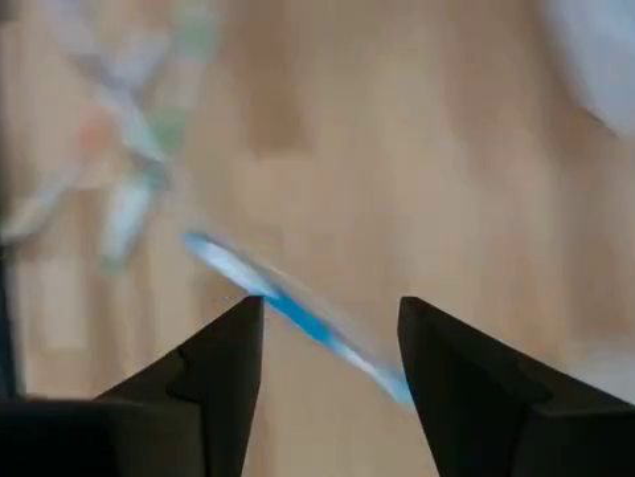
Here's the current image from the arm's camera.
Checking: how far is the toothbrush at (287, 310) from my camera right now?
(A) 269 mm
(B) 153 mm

(A)

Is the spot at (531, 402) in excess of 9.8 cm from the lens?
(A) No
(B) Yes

(A)

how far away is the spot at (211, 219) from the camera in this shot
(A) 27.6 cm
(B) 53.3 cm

(A)

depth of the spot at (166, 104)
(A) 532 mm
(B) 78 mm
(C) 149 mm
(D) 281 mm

(D)

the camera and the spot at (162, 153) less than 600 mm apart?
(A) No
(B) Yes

(B)

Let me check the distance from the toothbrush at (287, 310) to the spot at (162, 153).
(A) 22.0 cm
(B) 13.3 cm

(B)

